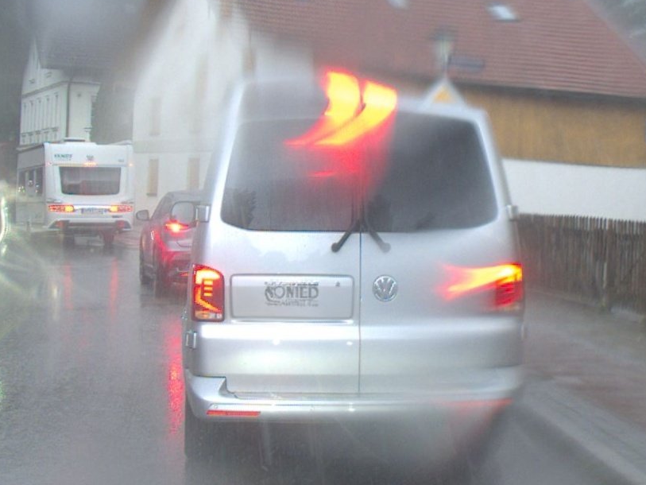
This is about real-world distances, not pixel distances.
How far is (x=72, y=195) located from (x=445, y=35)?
1520 centimetres

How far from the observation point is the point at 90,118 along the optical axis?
62.7m

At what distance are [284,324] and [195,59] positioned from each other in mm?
37765

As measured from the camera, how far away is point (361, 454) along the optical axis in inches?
259

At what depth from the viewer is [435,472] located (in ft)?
21.7

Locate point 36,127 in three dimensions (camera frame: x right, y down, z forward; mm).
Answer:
(-15573, -5980, 70298)

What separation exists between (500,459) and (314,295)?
1.27m

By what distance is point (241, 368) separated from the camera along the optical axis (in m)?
6.63

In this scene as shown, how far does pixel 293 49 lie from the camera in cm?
3853

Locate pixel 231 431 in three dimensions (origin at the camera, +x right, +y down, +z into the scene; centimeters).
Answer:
(-46, 92, 659)

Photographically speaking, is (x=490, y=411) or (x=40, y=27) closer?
(x=490, y=411)

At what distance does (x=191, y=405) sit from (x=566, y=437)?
1.93 m

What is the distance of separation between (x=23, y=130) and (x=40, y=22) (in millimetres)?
10920

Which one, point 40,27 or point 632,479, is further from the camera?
point 40,27

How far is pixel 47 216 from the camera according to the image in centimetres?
3231

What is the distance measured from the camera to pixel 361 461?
662 cm

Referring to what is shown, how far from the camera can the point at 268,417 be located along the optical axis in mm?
6601

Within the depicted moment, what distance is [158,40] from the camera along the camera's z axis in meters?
46.7

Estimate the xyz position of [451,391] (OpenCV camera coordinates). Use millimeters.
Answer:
(670, 740, 6695)

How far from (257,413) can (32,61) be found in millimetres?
67376
